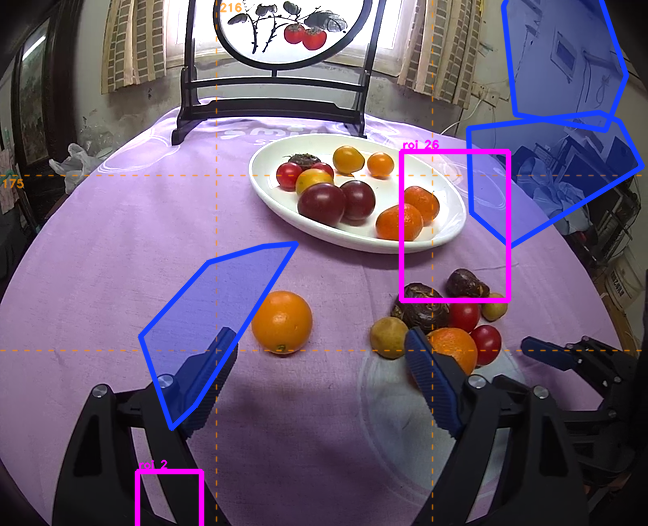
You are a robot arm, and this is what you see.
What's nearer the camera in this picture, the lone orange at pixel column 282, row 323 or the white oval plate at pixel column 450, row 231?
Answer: lone orange
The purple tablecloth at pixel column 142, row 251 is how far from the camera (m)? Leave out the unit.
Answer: 0.18
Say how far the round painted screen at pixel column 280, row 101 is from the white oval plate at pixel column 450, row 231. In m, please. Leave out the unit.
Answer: 0.39
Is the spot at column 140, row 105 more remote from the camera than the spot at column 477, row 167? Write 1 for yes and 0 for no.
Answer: 1
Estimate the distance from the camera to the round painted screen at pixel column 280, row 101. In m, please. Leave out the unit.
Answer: 0.40
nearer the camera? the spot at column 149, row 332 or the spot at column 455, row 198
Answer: spot at column 149, row 332
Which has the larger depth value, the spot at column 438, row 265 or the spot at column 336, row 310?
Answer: spot at column 438, row 265
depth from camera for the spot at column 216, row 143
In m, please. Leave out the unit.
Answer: 0.34
